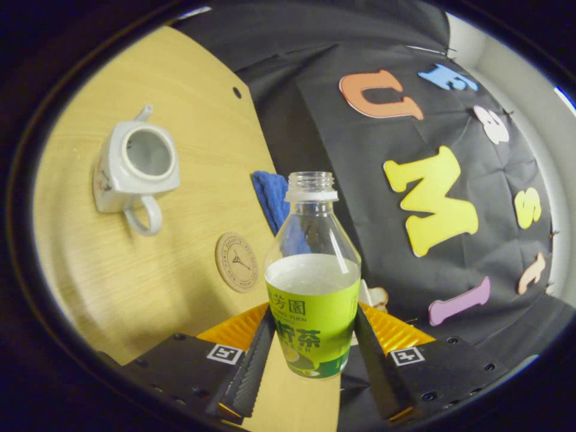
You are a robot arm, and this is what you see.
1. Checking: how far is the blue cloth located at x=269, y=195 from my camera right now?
roughly 16.2in
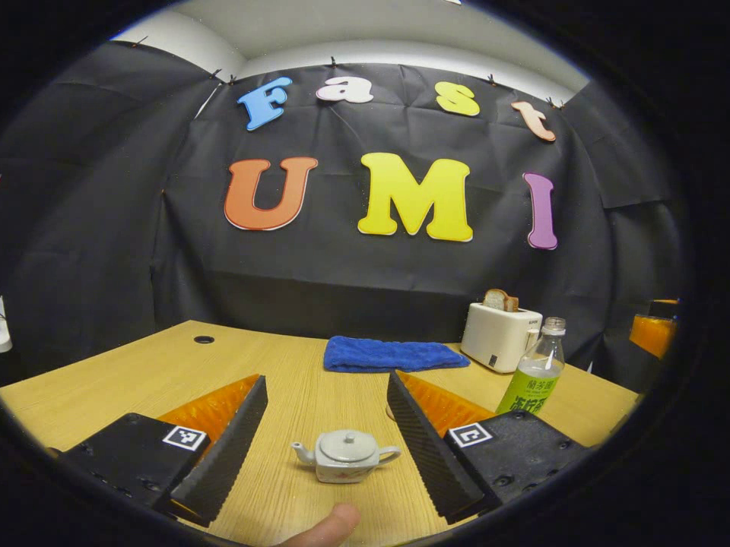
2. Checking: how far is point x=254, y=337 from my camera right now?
roughly 22.7in
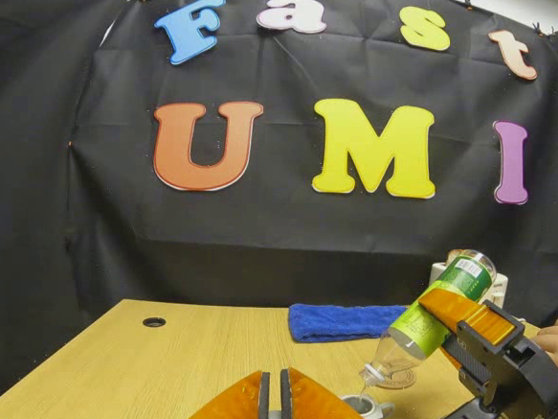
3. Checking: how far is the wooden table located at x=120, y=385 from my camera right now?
roughly 13.1in
